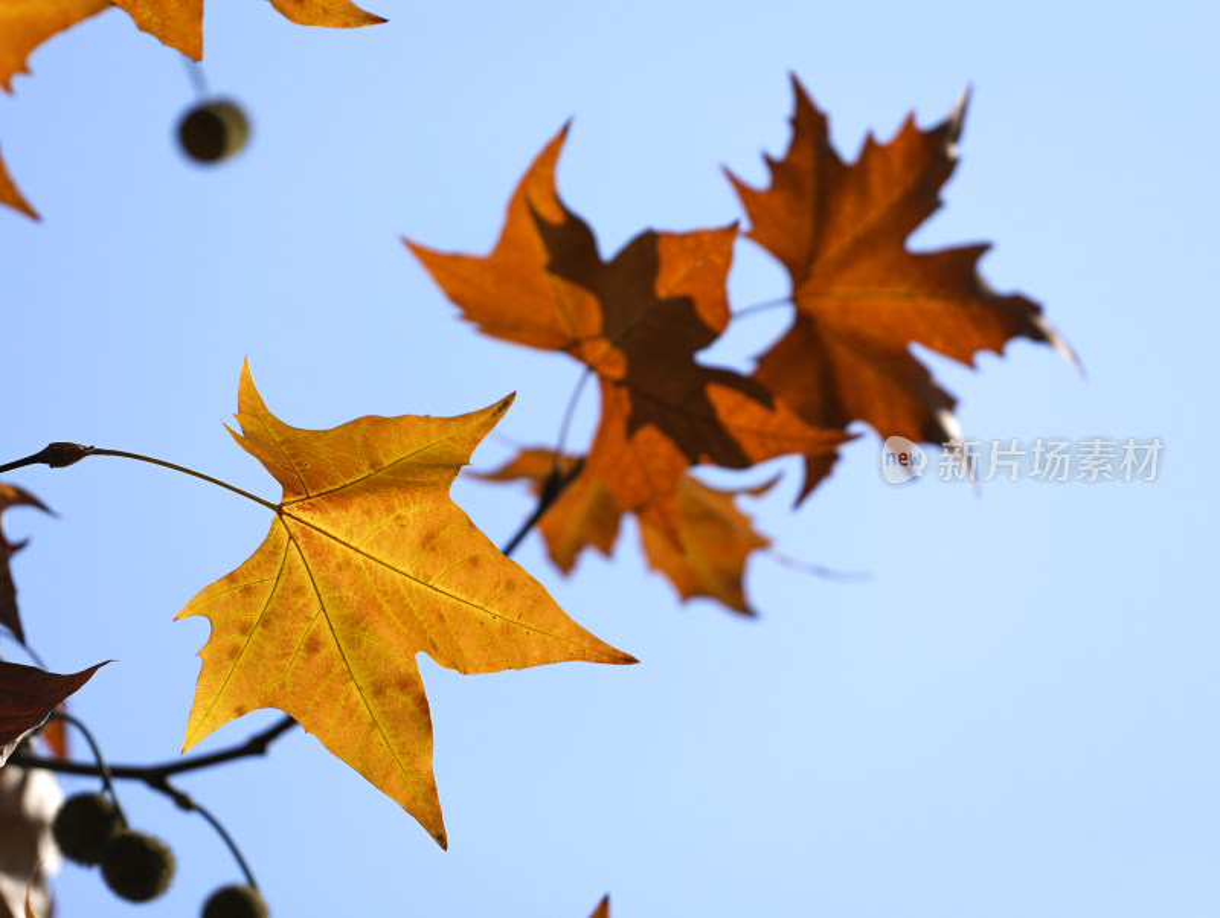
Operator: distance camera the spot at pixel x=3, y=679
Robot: 40.5 centimeters.
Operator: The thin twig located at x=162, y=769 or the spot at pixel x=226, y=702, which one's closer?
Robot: The spot at pixel x=226, y=702.
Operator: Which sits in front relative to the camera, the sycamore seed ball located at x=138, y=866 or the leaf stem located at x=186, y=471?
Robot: The leaf stem.
